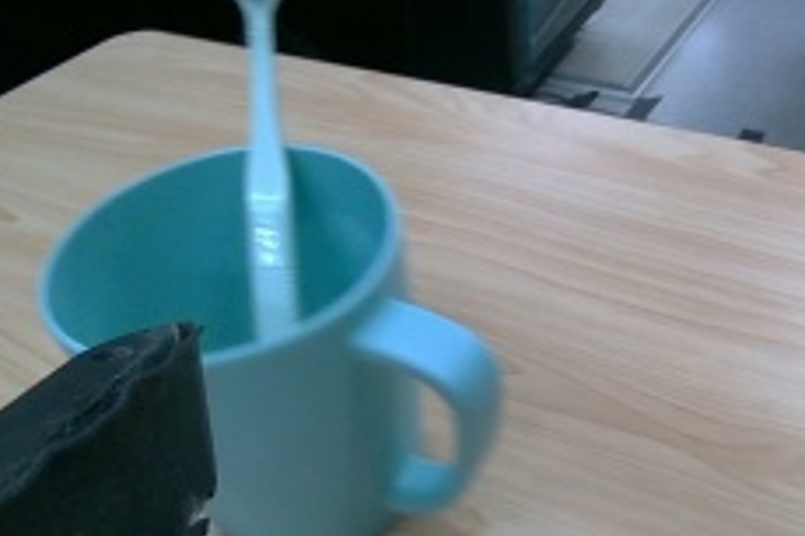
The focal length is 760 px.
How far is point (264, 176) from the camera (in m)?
0.211
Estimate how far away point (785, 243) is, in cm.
32.9
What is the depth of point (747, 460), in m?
0.250
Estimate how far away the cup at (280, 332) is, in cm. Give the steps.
Physical span ≈ 12.3 cm
Edge pixels: (148, 178), (434, 510)
Apparent span = sqrt((434 - 148)^2 + (510 - 178)^2) = 438 px
Distance from the camera = focal length * physical span / apparent span = 760 * 12.3 / 438 = 21.3 cm
